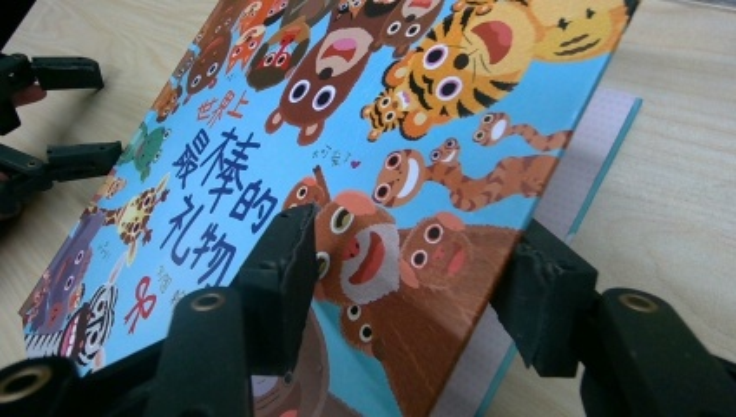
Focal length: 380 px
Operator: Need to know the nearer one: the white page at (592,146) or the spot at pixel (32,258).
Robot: the white page at (592,146)
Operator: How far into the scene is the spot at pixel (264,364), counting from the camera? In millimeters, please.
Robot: roughly 73 mm
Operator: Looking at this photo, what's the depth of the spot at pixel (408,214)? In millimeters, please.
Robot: roughly 93 mm
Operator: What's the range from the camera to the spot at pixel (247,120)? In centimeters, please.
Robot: roughly 18.1 cm
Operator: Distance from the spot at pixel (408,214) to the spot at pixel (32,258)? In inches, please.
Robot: roughly 12.3 in
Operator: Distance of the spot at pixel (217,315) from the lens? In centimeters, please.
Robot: roughly 6.3 cm
